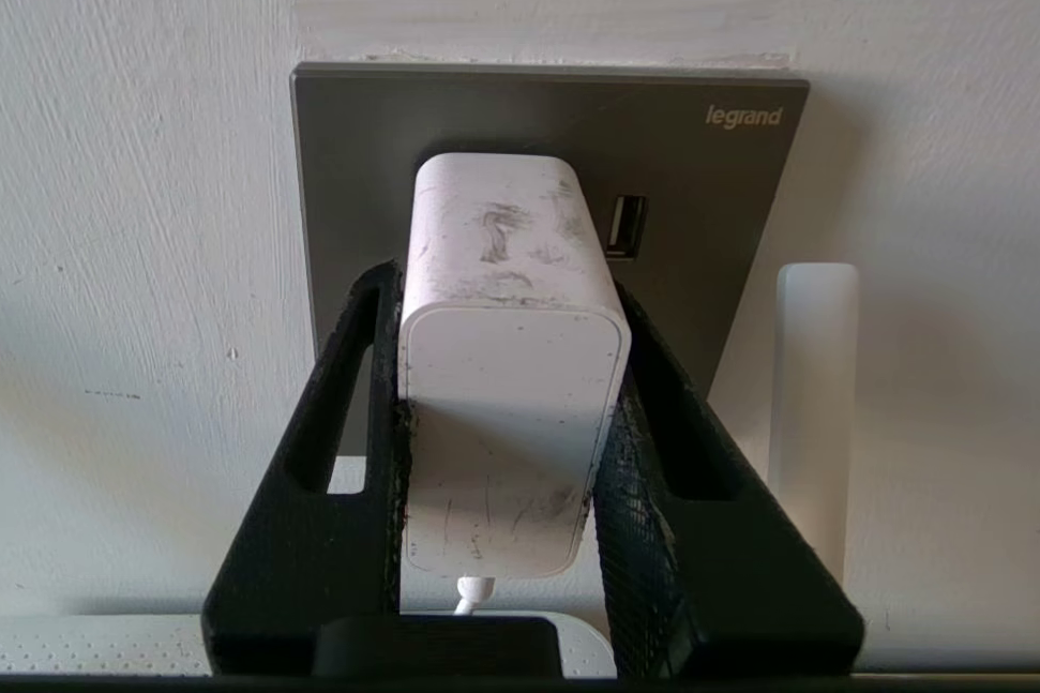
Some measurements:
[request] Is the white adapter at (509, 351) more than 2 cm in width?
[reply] Yes
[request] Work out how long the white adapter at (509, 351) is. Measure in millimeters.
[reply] 74 mm
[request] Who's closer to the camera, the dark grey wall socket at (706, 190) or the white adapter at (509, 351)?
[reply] The white adapter
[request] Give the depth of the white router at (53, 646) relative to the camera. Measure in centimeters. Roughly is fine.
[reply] 20 cm
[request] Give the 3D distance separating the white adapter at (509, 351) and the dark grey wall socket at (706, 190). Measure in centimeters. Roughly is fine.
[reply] 6 cm
